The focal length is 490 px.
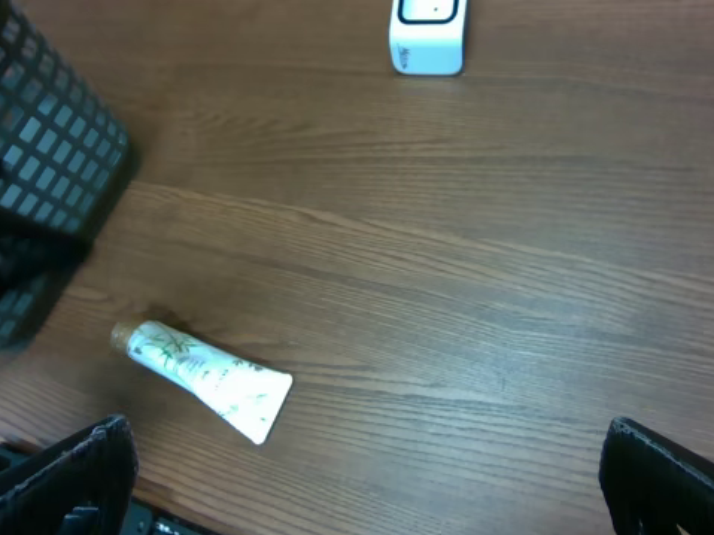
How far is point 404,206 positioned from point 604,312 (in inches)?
9.46

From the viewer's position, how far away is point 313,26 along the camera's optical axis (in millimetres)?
700

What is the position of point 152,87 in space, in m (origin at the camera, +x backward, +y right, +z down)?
(-0.743, -0.313, -0.277)

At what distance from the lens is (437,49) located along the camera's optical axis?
0.574 metres

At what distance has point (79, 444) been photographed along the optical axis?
8.0 centimetres

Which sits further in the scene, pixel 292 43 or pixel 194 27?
pixel 194 27

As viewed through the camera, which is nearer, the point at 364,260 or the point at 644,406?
the point at 644,406

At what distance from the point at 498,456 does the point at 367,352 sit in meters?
0.165

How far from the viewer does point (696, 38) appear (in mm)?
540

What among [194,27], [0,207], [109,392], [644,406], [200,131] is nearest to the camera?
[644,406]

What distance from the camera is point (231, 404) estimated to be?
1.691 ft

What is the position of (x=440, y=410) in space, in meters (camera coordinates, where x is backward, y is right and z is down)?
(-0.481, 0.083, 0.143)

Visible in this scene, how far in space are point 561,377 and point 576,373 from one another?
0.047 ft

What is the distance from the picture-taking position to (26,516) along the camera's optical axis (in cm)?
6.7

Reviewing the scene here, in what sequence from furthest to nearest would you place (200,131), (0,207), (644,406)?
(200,131) → (0,207) → (644,406)

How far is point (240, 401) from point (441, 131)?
38.9 cm

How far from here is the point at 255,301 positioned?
57.5 cm

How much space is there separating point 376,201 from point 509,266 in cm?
17.1

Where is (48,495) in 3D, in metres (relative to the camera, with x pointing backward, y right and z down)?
(-0.071, -0.045, 0.033)

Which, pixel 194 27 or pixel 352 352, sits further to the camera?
pixel 194 27

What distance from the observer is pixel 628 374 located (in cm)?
44.7

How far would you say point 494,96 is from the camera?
584mm

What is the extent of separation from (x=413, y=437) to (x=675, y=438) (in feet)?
0.769
